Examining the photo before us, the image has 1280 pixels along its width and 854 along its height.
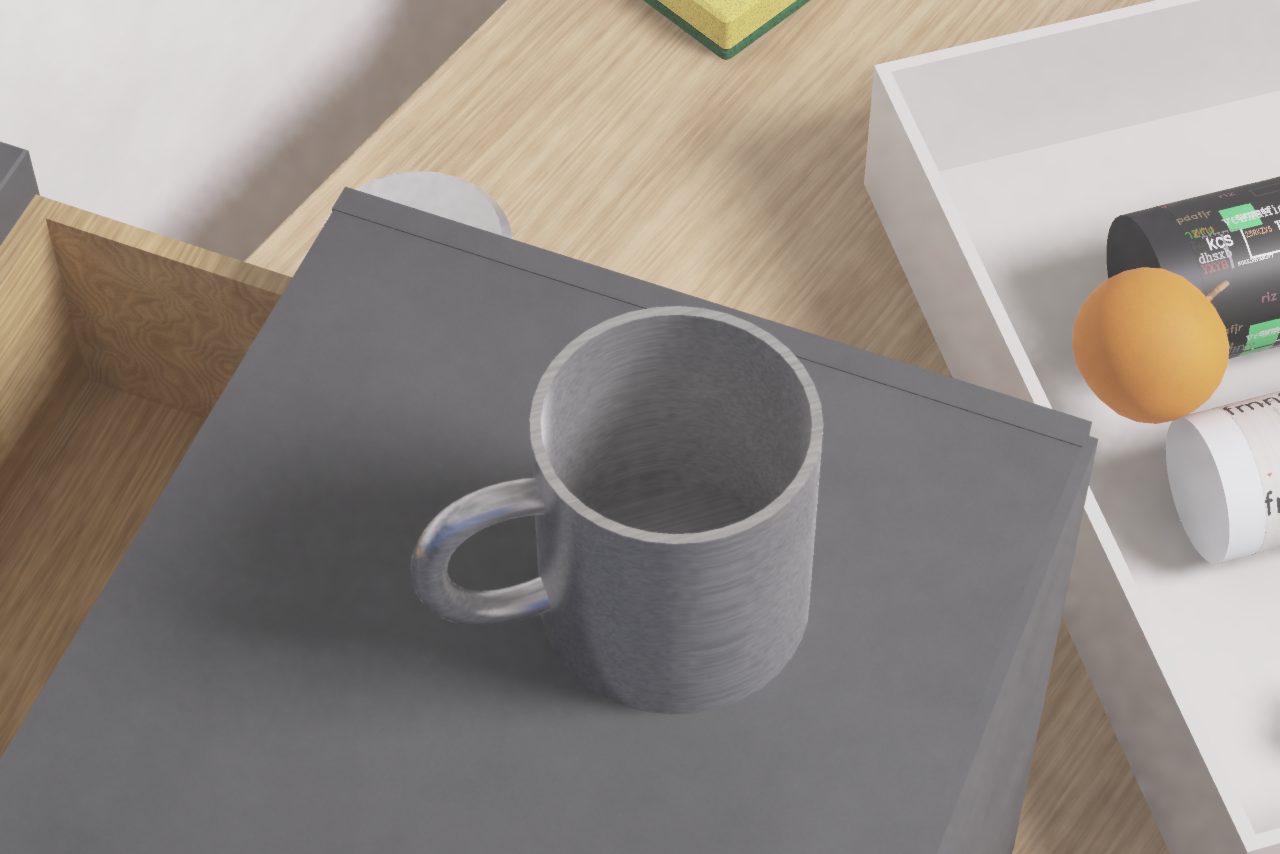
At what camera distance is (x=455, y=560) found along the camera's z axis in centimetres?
87.2

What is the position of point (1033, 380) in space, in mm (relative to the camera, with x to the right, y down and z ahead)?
(150, -18, 1140)

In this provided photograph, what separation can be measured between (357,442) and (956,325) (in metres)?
0.381

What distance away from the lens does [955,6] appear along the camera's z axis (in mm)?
1358

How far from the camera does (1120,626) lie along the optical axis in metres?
1.098

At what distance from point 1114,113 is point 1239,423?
20.7 cm

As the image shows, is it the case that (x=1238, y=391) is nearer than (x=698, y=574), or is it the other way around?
(x=698, y=574)

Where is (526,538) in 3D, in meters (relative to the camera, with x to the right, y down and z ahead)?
(-0.033, 0.033, 0.877)

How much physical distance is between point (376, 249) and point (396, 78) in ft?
1.925

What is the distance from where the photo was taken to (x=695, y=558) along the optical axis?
778mm

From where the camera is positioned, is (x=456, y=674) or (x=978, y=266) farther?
(x=978, y=266)

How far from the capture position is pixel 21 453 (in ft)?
3.384

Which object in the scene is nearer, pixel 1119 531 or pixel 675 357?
pixel 675 357

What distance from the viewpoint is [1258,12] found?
4.183 ft

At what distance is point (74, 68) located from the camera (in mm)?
1269

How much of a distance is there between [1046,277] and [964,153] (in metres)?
0.070

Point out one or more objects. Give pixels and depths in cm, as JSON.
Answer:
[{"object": "mug", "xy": [657, 464], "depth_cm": 87.3}]

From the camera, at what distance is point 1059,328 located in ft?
4.088
